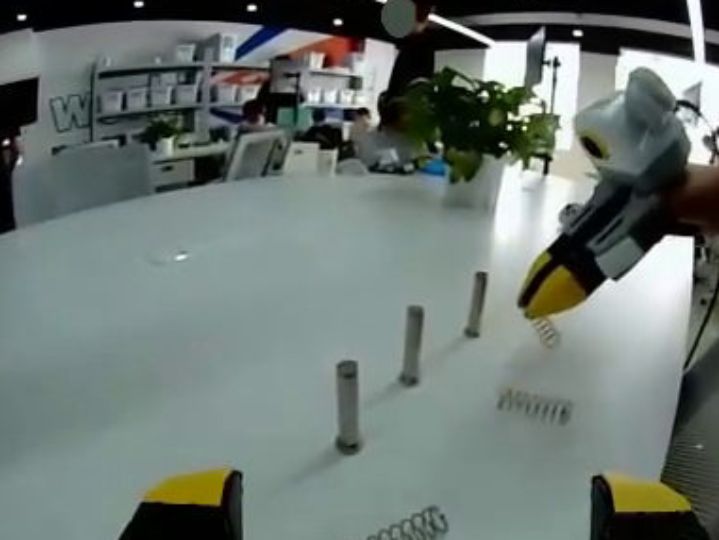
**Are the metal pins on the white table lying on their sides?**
No, they're upright.

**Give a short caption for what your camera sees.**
Gripper above springs and pegs in an office

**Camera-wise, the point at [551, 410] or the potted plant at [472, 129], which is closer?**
The point at [551, 410].

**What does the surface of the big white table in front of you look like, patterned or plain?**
Plain and smooth

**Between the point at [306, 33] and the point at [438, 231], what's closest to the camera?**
The point at [438, 231].

